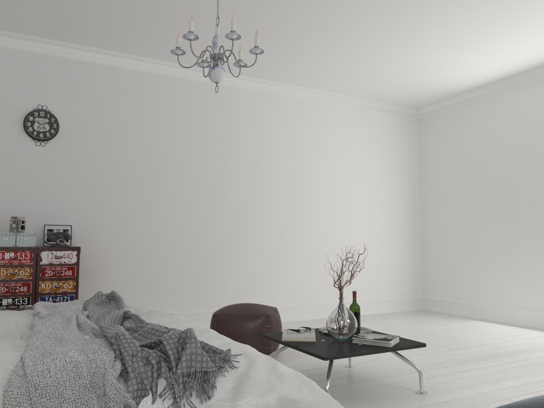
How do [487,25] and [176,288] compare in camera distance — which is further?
[176,288]

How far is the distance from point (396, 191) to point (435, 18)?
3058 millimetres

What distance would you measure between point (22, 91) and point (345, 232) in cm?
419

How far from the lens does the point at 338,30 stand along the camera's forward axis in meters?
4.55

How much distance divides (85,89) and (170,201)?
1482mm

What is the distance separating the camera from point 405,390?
313 cm

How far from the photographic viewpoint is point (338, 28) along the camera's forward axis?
14.9ft

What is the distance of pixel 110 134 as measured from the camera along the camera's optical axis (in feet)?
16.6

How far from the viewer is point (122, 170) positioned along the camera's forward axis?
5105 mm

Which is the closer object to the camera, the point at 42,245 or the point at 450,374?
the point at 450,374

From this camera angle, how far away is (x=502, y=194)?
19.5 feet

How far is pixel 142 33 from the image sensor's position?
463cm

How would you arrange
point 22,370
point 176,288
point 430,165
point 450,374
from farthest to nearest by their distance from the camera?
point 430,165 → point 176,288 → point 450,374 → point 22,370

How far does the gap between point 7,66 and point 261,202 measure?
307cm

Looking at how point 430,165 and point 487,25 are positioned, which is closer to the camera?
point 487,25

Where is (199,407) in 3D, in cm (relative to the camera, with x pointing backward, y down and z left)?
(-169, 73, 26)

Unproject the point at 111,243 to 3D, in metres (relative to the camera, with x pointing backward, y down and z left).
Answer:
(-5.00, 0.41, 1.70)

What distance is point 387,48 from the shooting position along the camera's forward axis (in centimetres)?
498

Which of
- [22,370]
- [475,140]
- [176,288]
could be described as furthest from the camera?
[475,140]

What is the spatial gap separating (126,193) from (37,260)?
113 centimetres

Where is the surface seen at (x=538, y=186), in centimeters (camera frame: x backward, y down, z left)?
(-552, -20, -313)

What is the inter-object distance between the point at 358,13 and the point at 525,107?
2793 millimetres

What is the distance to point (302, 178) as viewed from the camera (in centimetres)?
619
